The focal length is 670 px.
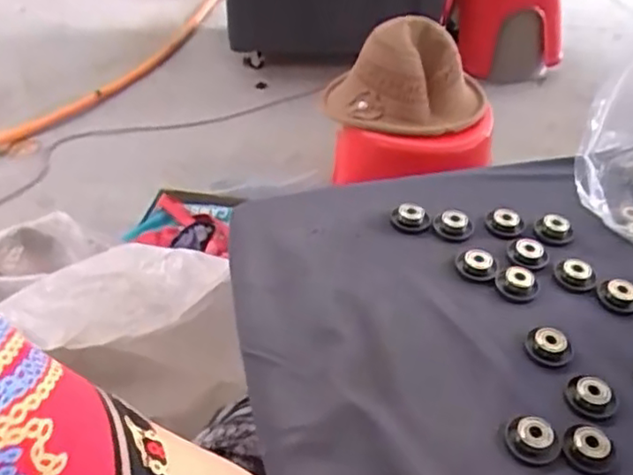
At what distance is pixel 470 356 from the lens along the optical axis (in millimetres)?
462

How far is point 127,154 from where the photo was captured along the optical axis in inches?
57.74

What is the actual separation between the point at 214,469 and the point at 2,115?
1.563m

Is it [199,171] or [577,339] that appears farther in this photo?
[199,171]

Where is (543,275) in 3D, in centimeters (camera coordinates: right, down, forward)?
(18.1, 3.1, 52.3)

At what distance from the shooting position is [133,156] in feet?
4.772

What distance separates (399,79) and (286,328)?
2.385 ft

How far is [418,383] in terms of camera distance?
1.448 feet

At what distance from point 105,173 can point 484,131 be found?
2.536 ft

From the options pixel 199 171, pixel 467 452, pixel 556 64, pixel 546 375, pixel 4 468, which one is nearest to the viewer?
pixel 4 468

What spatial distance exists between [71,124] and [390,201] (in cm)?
119.3

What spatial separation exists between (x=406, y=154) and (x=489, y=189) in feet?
1.817

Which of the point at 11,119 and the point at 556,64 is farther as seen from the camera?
the point at 556,64

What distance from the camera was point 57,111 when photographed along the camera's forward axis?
1588 millimetres

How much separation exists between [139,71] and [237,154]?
487mm

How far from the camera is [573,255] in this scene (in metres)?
0.544

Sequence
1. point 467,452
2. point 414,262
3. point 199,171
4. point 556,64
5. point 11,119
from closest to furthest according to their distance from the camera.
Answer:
point 467,452, point 414,262, point 199,171, point 11,119, point 556,64

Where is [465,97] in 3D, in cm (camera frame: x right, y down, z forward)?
(25.7, -24.1, 113.7)

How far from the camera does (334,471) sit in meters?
0.388

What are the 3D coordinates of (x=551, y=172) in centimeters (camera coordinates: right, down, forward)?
(22.7, -6.3, 63.5)

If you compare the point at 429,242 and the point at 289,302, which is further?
the point at 429,242

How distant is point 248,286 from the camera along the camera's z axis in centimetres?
51.0

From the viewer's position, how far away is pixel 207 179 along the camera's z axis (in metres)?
1.358
